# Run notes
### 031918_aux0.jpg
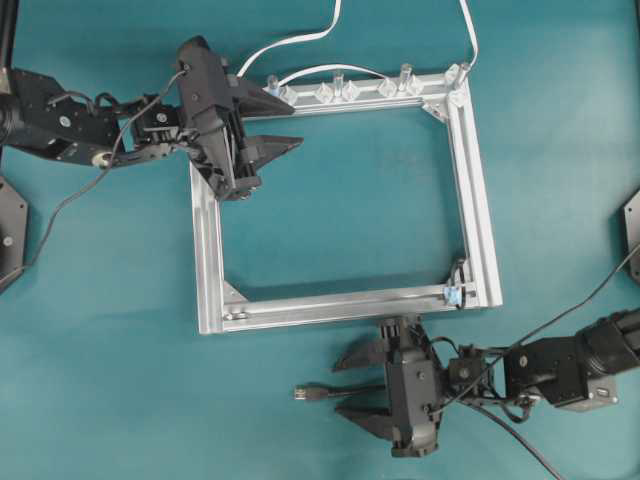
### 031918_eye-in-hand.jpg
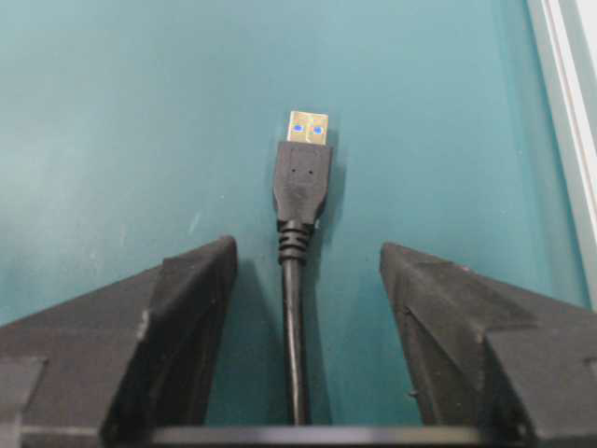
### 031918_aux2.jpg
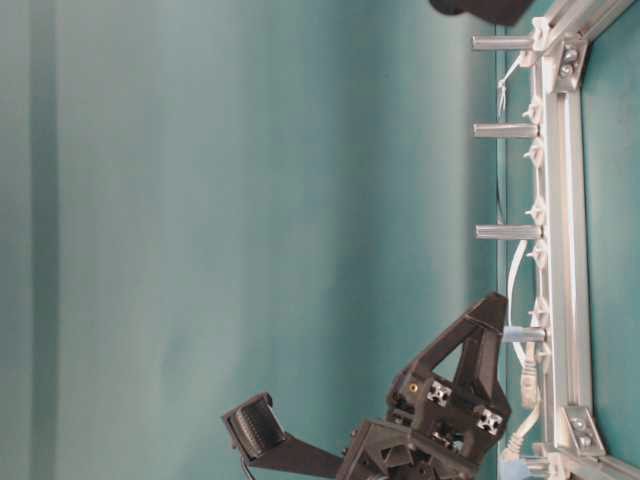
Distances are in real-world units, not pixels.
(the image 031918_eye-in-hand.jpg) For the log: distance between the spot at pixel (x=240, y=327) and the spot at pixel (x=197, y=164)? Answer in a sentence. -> The estimated distance from the spot at pixel (x=197, y=164) to the spot at pixel (x=240, y=327) is 44 mm.
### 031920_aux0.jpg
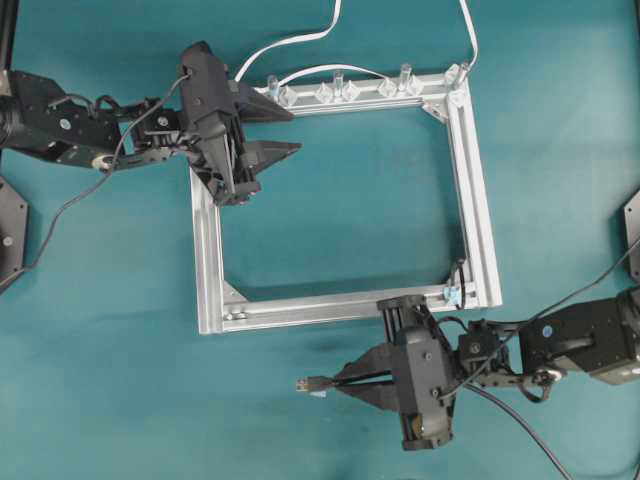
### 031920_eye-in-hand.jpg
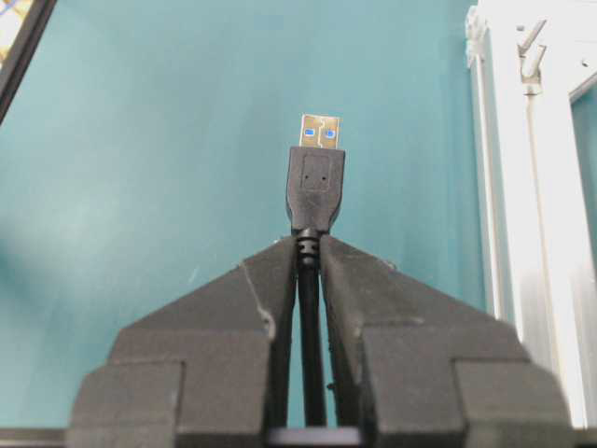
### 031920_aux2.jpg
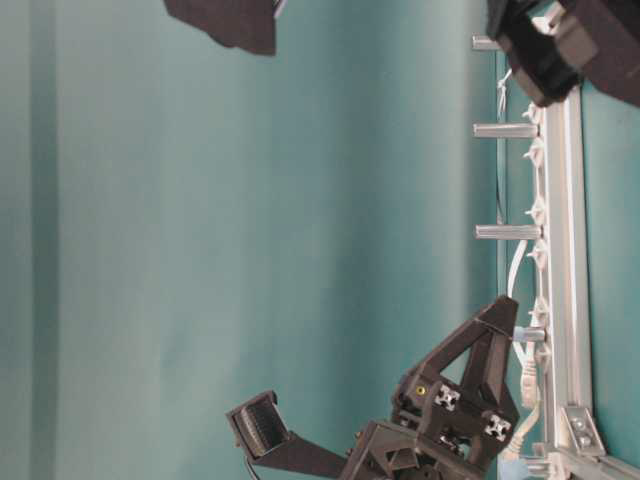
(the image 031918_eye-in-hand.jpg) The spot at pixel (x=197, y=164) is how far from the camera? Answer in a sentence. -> The spot at pixel (x=197, y=164) appears at a camera distance of 161 mm.
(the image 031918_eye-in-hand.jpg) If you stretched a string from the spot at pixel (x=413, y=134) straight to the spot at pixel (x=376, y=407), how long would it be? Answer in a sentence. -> The distance of the spot at pixel (x=413, y=134) from the spot at pixel (x=376, y=407) is about 75 mm.
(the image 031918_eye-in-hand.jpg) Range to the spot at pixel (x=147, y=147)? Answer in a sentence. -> The scene depth at the spot at pixel (x=147, y=147) is 162 mm.
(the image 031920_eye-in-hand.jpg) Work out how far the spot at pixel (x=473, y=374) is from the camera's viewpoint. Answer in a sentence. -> Relative to the camera, the spot at pixel (x=473, y=374) sits at a depth of 71 mm.
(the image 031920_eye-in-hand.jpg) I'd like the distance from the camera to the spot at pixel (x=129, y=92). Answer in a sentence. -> The z-distance from the camera to the spot at pixel (x=129, y=92) is 261 mm.
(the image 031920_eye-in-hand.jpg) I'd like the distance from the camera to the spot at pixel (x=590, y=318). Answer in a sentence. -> In camera coordinates, the spot at pixel (x=590, y=318) has a depth of 196 mm.
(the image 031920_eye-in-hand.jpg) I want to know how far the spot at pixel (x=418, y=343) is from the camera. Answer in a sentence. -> The picture puts the spot at pixel (x=418, y=343) at a depth of 76 mm.
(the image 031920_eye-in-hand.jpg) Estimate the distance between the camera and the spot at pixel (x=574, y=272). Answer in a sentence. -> From where the picture was taken, the spot at pixel (x=574, y=272) is about 205 mm away.
